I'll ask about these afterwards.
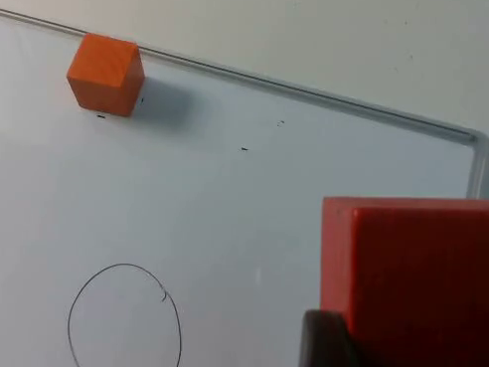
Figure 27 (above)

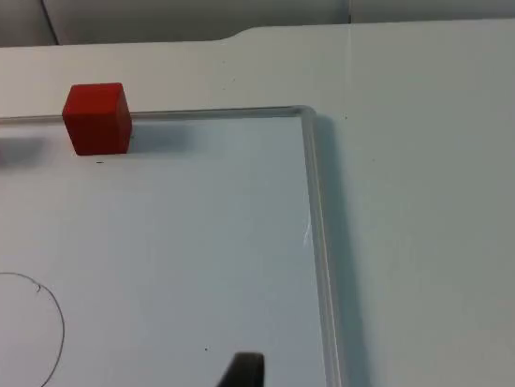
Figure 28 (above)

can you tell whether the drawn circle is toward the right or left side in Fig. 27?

left

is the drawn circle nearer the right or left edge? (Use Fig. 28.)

left

